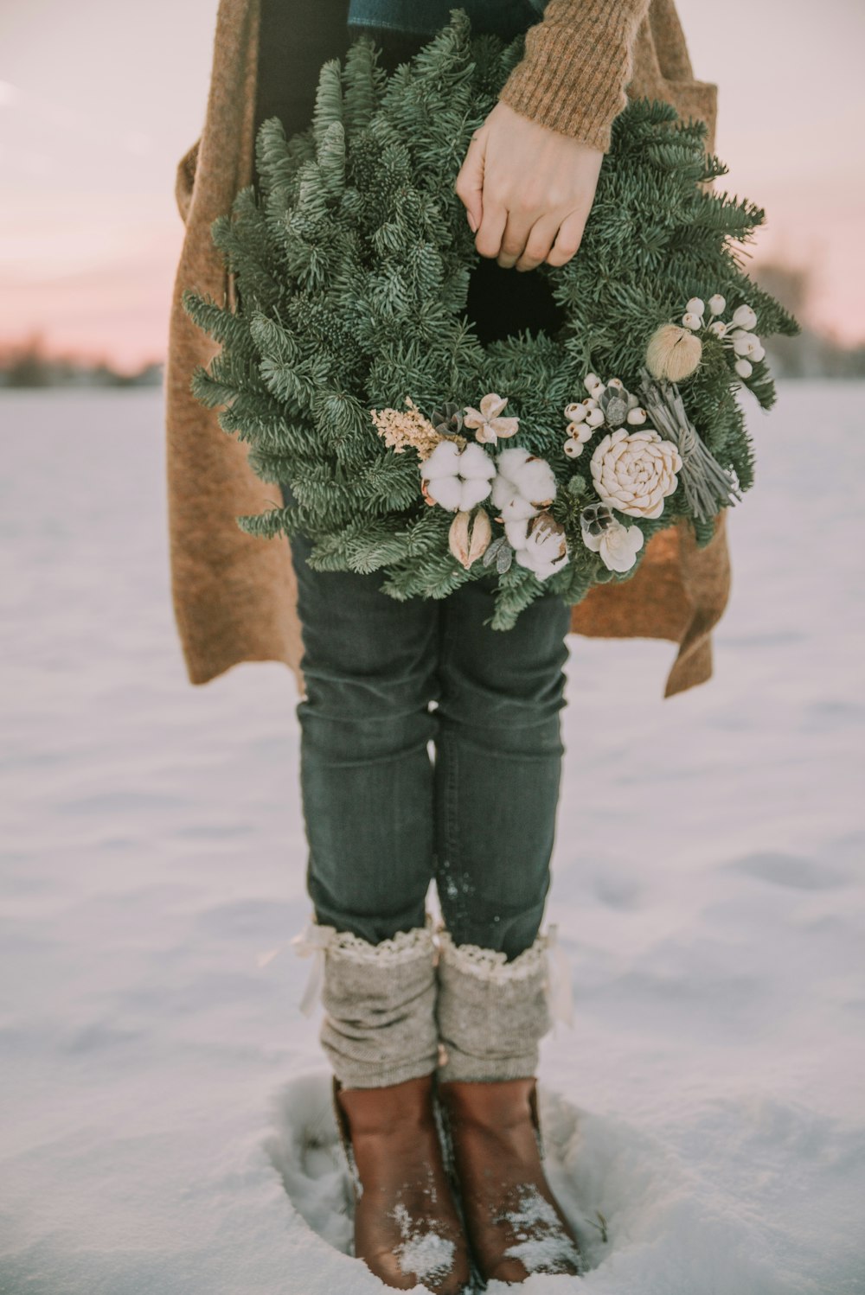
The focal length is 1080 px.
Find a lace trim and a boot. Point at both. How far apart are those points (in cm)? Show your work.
Lace trim: at (382, 949), depth ~ 96.8 cm
Boot: at (505, 1180), depth ~ 93.8 cm
Gap across the image ~ 22.0 cm
Depth gap = 96.8 - 93.8 = 3.0 cm
Total distance = sqrt(gap across the image**2 + depth gap**2) = sqrt(22.0**2 + 3.0**2) = 22.2 cm
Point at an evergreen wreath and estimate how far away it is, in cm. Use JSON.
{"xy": [448, 398], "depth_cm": 81.8}
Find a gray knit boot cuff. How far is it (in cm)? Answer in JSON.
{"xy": [380, 1008], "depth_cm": 97.1}
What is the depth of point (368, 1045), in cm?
96.9
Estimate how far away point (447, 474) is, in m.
0.794
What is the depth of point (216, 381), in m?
0.876
